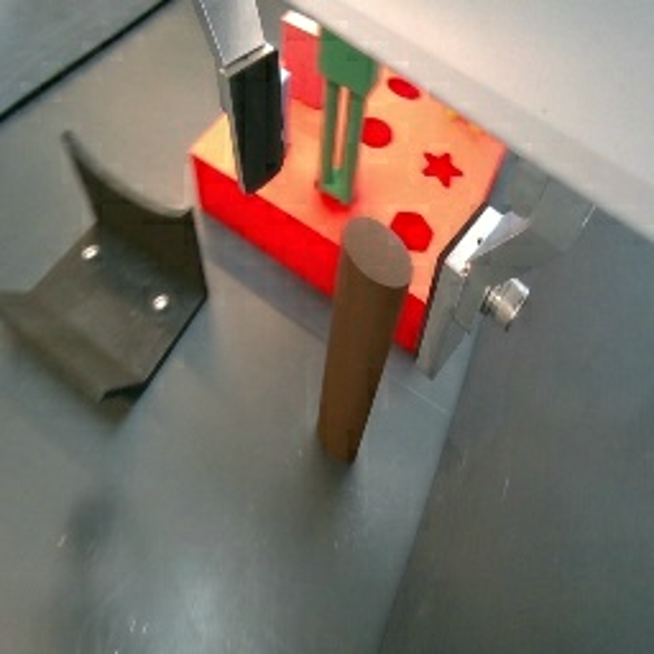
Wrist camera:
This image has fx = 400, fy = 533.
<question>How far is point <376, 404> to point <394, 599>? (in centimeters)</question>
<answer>10.0 centimeters.</answer>
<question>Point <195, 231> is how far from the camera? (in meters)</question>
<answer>0.286 meters.</answer>
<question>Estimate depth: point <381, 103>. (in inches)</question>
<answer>15.2 inches.</answer>
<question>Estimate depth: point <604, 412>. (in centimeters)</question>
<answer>21.9 centimeters.</answer>
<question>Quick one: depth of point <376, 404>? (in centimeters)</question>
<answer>30.2 centimeters.</answer>
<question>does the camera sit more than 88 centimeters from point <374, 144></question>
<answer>Nope.</answer>
